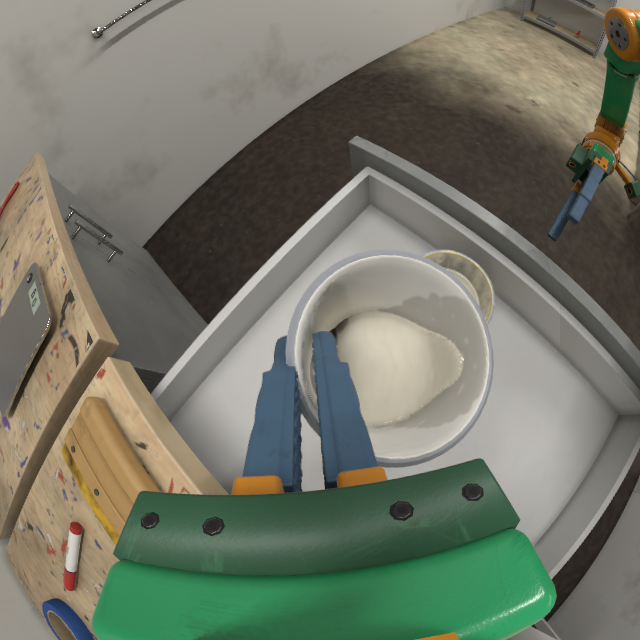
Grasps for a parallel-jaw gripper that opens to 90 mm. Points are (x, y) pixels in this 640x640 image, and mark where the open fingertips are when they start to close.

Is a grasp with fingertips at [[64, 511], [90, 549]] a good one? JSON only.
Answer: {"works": false, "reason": "off_balance"}

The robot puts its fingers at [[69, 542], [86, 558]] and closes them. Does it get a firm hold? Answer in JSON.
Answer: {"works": true}

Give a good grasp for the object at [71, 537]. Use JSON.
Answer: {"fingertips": [[65, 526], [92, 563]]}

